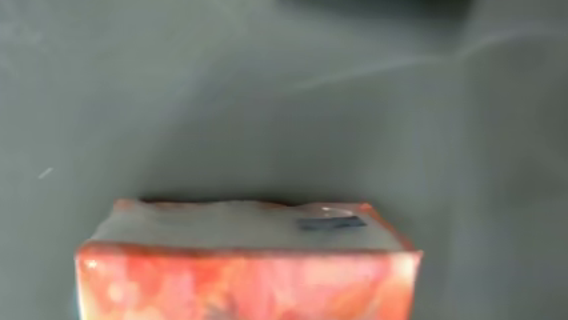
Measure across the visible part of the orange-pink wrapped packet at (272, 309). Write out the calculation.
True span: about 5.2 cm
Edges: (79, 309), (411, 309)
Span in the image = 411 - 79 = 332 px
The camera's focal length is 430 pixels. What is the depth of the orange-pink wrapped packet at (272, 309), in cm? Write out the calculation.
Depth = focal length * true span / span in the image = 430 * 5.2 / 332 = 6.7 cm
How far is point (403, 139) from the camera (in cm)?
9.0
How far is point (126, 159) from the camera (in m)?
0.089
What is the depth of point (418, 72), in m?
0.087
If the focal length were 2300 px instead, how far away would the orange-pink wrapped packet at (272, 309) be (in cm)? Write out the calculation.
Depth = focal length * true span / span in the image = 2300 * 5.2 / 332 = 36.0 cm
